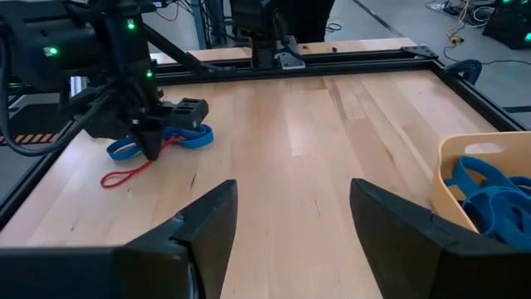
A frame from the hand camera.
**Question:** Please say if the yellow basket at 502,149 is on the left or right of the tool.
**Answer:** Right

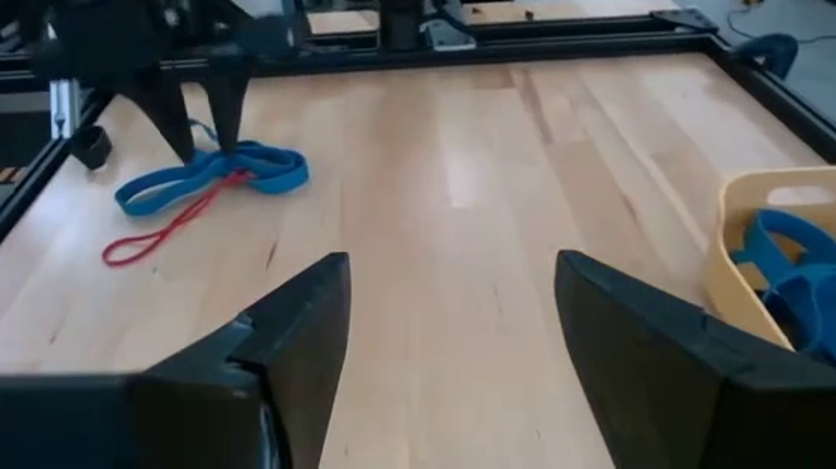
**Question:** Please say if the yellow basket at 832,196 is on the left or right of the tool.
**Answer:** Right

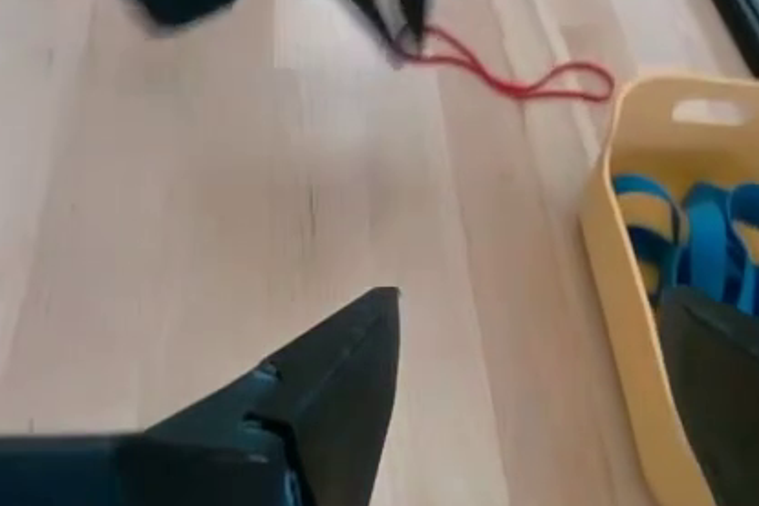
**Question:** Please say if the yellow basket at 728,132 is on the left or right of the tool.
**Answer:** Right

